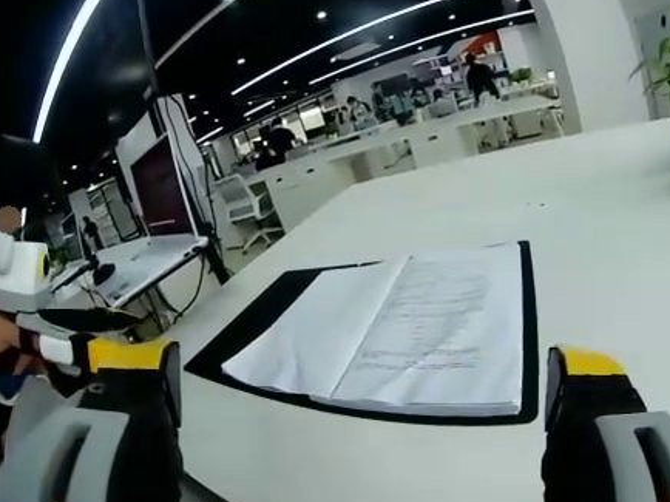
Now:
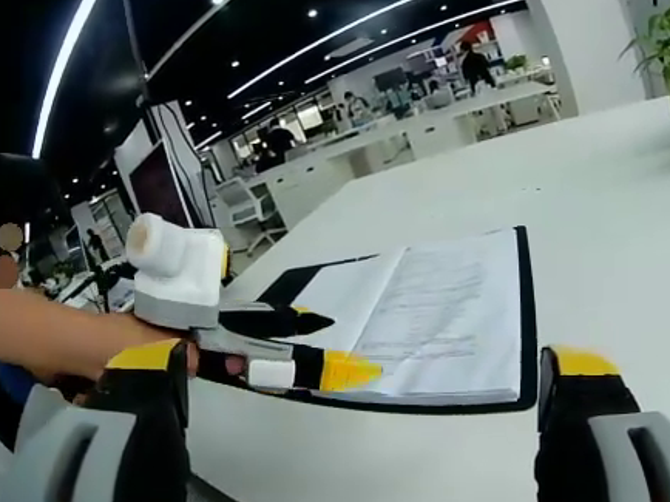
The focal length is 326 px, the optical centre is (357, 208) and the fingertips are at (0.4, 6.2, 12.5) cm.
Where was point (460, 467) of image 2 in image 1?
[462, 476]
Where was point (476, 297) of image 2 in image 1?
[479, 309]
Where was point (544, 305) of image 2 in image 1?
[545, 320]
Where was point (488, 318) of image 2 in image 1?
[491, 331]
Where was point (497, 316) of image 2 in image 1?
[500, 329]
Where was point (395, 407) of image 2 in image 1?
[397, 416]
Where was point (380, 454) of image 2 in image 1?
[380, 462]
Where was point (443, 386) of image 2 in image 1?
[445, 397]
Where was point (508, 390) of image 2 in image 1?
[510, 403]
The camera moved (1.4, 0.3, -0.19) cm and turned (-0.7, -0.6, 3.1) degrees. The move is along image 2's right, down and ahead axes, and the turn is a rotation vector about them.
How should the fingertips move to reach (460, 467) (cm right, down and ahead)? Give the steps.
Same point in image 1: (462, 476)
Lens distortion: too large to triangulate
Estimated depth ≈ 17.5 cm
Right of the camera ≈ 7.6 cm
Down from the camera ≈ 19.0 cm
From the fingertips = (right, down, depth) - fingertips = (7.6, 19.0, 17.5) - (0.4, 6.2, 12.5) = (7.2, 12.8, 5.0) cm
Would closing now pinch that exact spot? no
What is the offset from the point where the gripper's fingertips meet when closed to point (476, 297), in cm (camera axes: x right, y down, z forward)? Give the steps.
Same point in image 1: (479, 309)
Lens distortion: too large to triangulate
Estimated depth ≈ 34.3 cm
Right of the camera ≈ 13.4 cm
Down from the camera ≈ 10.0 cm
From the fingertips = (right, down, depth) - fingertips = (13.4, 10.0, 34.3) - (0.4, 6.2, 12.5) = (13.0, 3.8, 21.8) cm
Would closing now pinch that exact spot? no
